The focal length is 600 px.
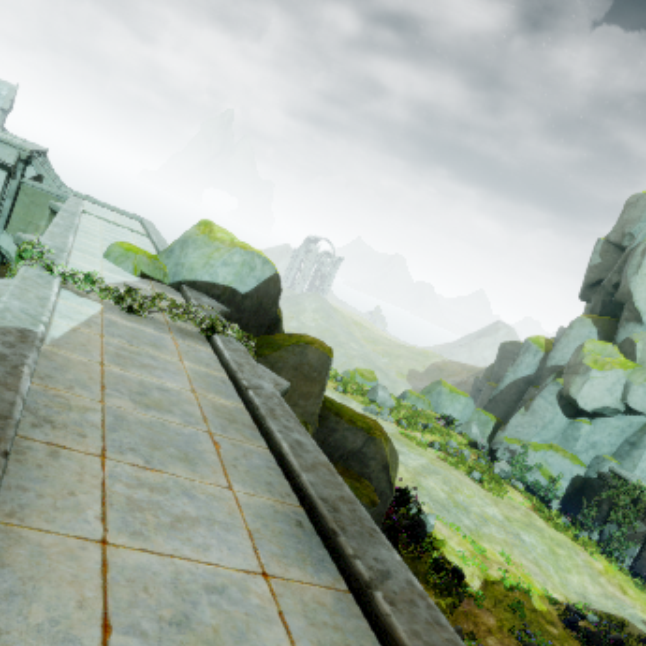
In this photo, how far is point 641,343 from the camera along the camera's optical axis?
36.2 meters

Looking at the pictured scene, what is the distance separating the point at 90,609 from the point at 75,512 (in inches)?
39.9

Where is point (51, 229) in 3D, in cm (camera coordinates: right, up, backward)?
(-699, 239, -1477)

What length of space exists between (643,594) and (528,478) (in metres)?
8.84

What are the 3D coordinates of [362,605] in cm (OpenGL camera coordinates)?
(28, -221, -468)

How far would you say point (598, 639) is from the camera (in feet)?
65.5

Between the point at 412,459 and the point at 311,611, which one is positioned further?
the point at 412,459

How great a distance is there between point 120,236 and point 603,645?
70.0ft

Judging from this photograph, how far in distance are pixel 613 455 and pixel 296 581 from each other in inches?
1398

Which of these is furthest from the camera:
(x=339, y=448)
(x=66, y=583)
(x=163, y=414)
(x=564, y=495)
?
(x=564, y=495)

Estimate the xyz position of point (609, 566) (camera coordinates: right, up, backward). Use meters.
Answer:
(12.56, -10.88, -27.81)

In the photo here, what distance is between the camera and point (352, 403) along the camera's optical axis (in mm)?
33120

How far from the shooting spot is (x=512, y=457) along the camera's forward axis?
35661mm

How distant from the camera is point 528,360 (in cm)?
4329

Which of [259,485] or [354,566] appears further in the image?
[259,485]

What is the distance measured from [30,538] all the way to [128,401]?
3.06 meters

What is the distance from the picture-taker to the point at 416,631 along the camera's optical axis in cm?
442

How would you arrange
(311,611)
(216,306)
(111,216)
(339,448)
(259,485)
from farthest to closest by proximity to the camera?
(111,216)
(339,448)
(216,306)
(259,485)
(311,611)

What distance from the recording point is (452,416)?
37578 mm

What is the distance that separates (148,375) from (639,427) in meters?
34.2

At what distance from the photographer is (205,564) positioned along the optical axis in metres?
4.42

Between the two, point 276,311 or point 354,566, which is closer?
point 354,566

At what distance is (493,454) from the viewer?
3456 cm
